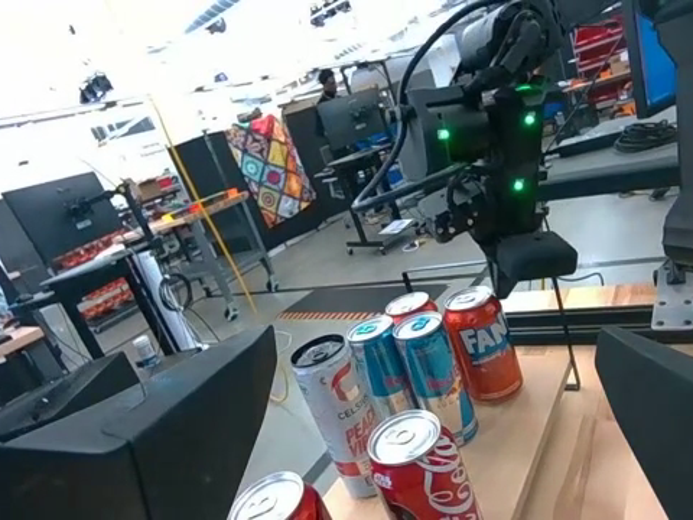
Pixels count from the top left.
Q1. If a robot used the silver-topped can at pixel column 335, row 389's position as its estimate of where the orange can at pixel column 472, row 317 is, which way would that estimate be off in the image, right or left?
A: right
B: left
A1. B

Q2. To make the orange can at pixel column 472, row 317 as far from the camera as the red cola can at pixel column 417, row 468, which way would the orange can at pixel column 472, row 317 need to move, away from the camera or toward the camera?
A: away from the camera
B: toward the camera
A2. B

Q3. A tool is carried from the silver-topped can at pixel column 335, row 389 straight over to the orange can at pixel column 472, row 317. Does it head right or left in the picture?
A: left
B: right
A3. B

Q4. First claim: the red cola can at pixel column 417, row 468 is closer to the camera than the blue-and-silver can at pixel column 422, row 338. Second claim: the blue-and-silver can at pixel column 422, row 338 is closer to the camera than the red cola can at pixel column 417, row 468. Which should be accepted, the first claim or the second claim?
A: the second claim
B: the first claim
A4. B

